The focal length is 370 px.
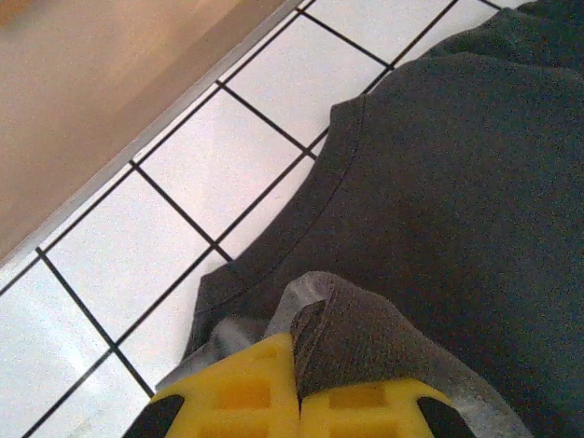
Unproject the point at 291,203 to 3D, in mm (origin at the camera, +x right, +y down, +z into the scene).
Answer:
(0, -11, 271)

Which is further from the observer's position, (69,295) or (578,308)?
(69,295)

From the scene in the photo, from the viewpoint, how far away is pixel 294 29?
1.070ft

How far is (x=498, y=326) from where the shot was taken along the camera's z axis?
0.749 feet

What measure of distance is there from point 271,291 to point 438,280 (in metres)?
0.111

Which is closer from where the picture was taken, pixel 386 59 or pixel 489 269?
pixel 489 269

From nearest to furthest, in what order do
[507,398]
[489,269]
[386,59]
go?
[507,398]
[489,269]
[386,59]

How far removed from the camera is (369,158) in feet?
0.898

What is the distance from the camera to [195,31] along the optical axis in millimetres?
333

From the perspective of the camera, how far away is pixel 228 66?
0.323 meters

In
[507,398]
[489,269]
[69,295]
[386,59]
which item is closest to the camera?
[507,398]

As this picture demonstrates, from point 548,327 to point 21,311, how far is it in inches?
14.41

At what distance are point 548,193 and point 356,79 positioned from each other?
0.163 meters

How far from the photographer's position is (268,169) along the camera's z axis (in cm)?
28.6

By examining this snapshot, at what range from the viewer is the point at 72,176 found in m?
0.310

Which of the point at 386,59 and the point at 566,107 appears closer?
the point at 566,107

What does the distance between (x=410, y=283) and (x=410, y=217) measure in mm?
47

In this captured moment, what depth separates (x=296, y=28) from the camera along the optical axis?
0.326m

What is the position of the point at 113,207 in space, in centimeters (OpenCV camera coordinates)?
(-14.3, -0.9, 29.3)

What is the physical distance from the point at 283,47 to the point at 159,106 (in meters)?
0.119

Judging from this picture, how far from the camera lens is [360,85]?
11.76 inches

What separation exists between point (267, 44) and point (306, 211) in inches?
6.37

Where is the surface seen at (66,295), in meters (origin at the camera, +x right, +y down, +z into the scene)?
(-0.170, 0.058, 0.275)
